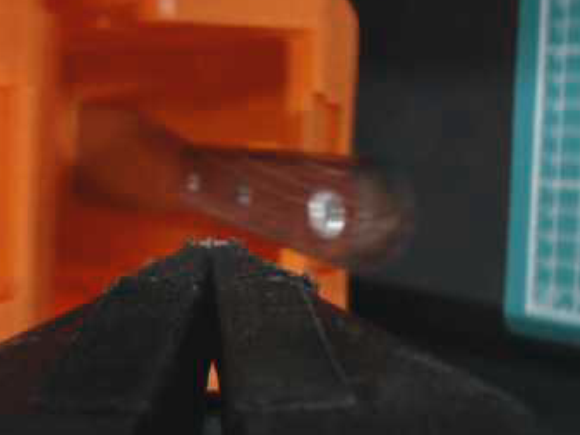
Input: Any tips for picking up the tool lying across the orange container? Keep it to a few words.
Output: Grip it by the handle
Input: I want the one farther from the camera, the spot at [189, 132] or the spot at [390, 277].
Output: the spot at [390, 277]
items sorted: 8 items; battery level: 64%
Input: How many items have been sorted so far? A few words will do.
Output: 8 items
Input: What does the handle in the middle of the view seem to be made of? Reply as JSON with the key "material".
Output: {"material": "wood"}
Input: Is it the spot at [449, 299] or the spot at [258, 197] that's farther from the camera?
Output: the spot at [449, 299]
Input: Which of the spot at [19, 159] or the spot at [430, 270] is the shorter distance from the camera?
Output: the spot at [19, 159]
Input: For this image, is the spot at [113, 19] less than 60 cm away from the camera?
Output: yes
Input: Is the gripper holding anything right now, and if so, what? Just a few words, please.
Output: Nothing clearly in its grip
